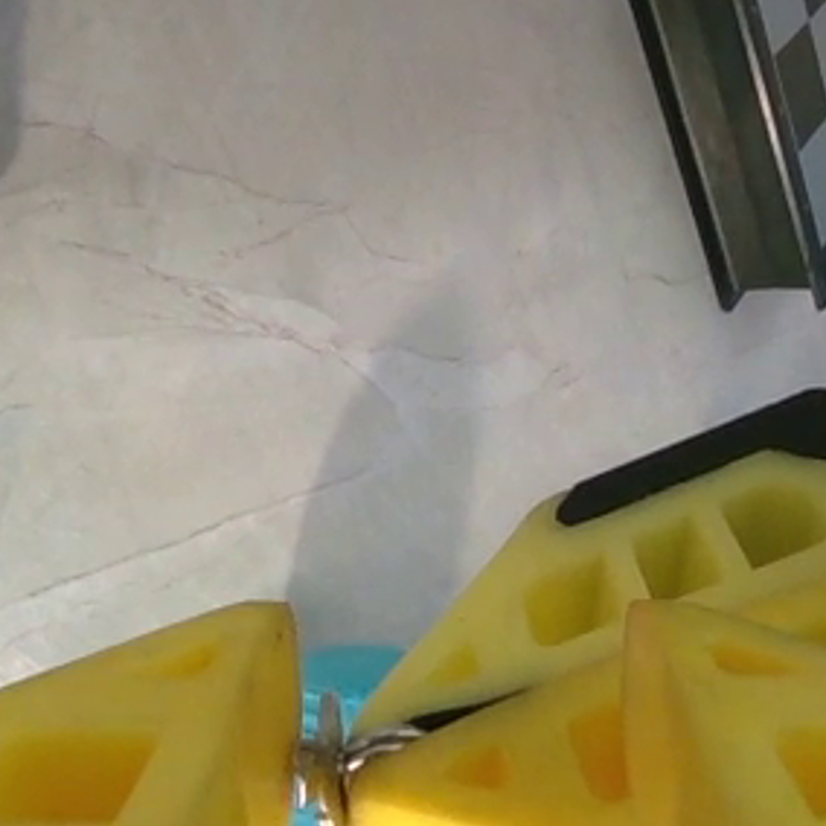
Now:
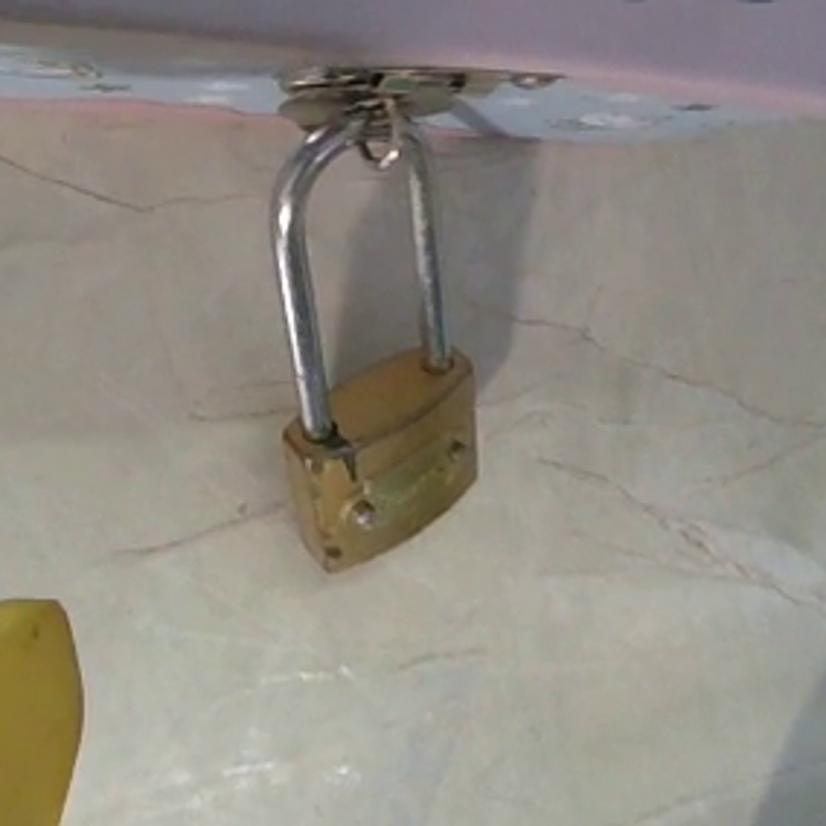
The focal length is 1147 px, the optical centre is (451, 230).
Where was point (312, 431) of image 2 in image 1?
out of view
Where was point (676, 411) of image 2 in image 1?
[185, 196]
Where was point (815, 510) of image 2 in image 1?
[325, 274]
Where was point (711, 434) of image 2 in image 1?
[220, 214]
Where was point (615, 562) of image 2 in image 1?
[143, 325]
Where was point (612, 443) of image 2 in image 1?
[128, 225]
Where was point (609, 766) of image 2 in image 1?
[160, 493]
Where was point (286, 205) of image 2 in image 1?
out of view
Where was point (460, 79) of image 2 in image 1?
out of view
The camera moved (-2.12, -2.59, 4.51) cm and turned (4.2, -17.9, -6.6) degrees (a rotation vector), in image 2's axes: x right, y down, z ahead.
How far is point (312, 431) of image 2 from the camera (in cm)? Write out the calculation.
Match in image 1: out of view, so can't triangulate
Depth by eye ≈ 15.9 cm
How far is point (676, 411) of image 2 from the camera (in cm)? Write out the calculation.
Match in image 1: (185, 196)
Lens distortion: small
Without the rotation = (185, 196) rotated by (-4.2, 17.9, 6.6) degrees = (548, 271)
Disparity in y = 271 - 411 = -140 px
Pixels from centre = 271 - 230 = 41 px
Depth = (focal length · move down - pixels from centre · move ahead) / disparity = (1147 · (-2.59) - 41 · 4.51) / (-140) = (-2970.73 - 184.91) / (-140) = -3155.64 / (-140) = 22.5 cm
